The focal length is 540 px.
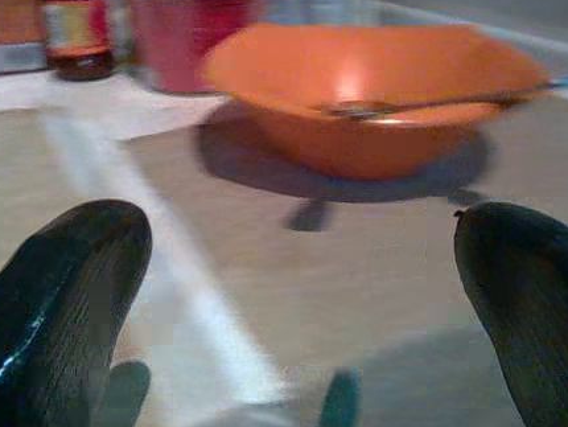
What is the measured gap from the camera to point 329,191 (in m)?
0.292

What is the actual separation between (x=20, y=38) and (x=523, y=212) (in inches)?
20.01

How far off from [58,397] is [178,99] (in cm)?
39.0

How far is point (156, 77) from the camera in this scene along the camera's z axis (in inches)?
17.30

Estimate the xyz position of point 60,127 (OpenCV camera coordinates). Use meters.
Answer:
(-0.161, -0.062, 0.376)

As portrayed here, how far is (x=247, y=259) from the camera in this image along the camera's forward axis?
240 millimetres

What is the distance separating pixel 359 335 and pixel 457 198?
119 mm

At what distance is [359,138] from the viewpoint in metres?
0.241

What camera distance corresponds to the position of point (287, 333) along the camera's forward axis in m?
0.202

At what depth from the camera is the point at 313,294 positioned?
0.724 feet

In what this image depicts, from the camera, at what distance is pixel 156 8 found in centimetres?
39.9

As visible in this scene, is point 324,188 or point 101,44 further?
point 101,44

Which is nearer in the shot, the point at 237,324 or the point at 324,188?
the point at 237,324

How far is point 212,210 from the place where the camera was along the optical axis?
27.5 cm

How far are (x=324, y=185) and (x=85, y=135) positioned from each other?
17.7 centimetres

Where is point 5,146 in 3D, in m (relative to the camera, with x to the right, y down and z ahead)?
(-0.184, -0.045, 0.345)

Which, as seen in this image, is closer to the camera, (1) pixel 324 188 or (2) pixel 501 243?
(2) pixel 501 243

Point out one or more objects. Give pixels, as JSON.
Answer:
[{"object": "red container", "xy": [189, 28]}, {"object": "spoon", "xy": [443, 101]}]
